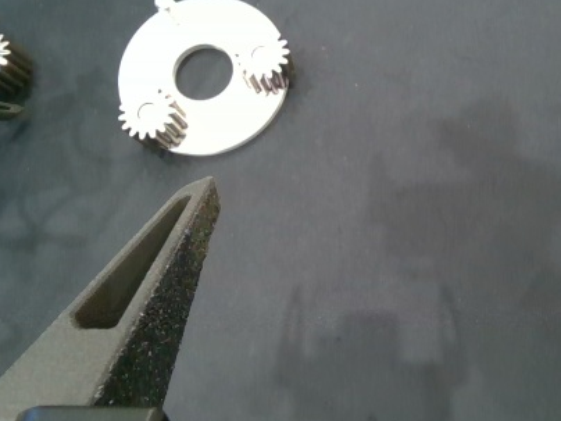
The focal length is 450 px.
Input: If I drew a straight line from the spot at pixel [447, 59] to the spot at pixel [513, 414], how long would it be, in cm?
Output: approximately 26.8 centimeters
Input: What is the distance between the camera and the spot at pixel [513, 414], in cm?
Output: approximately 28.2 centimeters
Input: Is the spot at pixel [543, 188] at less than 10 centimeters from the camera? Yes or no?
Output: no
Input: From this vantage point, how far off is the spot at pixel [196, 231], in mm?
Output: approximately 113 millimeters
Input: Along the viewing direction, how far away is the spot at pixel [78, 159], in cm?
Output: approximately 38.7 centimeters
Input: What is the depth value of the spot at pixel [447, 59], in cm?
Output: approximately 34.4 centimeters
